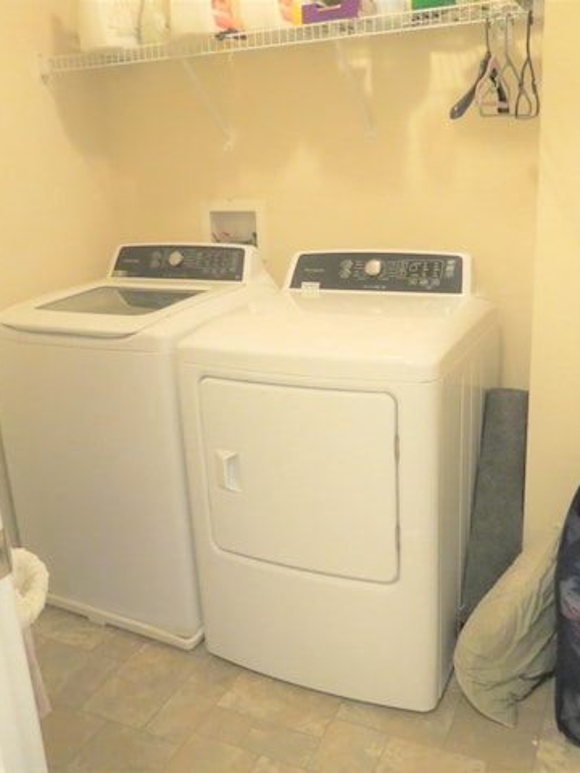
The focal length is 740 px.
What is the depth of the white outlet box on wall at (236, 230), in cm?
252.7
